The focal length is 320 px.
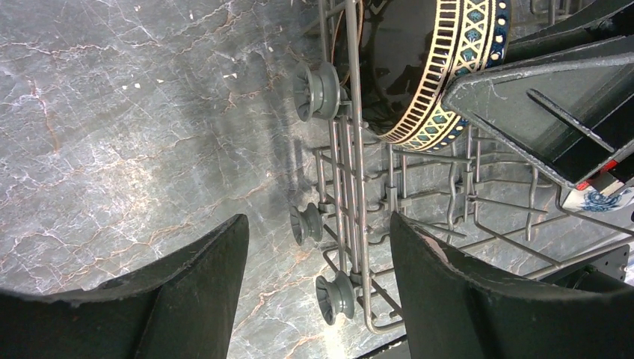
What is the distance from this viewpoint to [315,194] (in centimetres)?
26.5

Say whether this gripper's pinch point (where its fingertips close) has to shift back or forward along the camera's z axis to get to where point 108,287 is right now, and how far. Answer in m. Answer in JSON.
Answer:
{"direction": "back", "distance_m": 0.077}

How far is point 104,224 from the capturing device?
0.215 metres

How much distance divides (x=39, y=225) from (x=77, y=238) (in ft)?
0.070

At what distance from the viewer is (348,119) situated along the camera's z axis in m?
0.172

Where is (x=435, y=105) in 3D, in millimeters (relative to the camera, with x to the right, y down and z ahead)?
(54, -36, 154)

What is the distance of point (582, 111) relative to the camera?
0.144 m

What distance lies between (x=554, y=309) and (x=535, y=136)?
5.23 inches

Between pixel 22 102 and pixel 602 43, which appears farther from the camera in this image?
pixel 22 102

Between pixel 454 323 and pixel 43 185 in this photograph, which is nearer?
pixel 454 323

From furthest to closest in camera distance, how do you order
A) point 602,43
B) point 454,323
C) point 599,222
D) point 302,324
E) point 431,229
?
point 599,222 → point 431,229 → point 302,324 → point 602,43 → point 454,323

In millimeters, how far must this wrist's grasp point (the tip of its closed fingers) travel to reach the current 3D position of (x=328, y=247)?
139

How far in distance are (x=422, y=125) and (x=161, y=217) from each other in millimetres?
184

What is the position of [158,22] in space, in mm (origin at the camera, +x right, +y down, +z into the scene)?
(-101, -98, 198)

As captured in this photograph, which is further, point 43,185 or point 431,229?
point 431,229

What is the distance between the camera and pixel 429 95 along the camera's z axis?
0.498 ft

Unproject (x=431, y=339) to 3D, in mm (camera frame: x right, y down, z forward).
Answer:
(32, 46, 93)

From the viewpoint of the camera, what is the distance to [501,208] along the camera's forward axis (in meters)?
0.350

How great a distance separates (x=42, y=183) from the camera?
0.197 meters

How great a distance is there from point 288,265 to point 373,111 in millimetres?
156

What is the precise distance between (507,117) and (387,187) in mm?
149

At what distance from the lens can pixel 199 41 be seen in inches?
8.22

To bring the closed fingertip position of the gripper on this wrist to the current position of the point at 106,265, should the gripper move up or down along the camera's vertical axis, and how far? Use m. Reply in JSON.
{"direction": "down", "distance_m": 0.040}

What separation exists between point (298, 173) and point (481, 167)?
19.1 centimetres

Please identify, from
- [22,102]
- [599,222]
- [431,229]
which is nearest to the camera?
[22,102]

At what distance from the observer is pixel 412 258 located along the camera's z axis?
110 millimetres

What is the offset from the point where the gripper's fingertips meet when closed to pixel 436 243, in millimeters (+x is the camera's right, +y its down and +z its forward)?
(39, 2, -45)
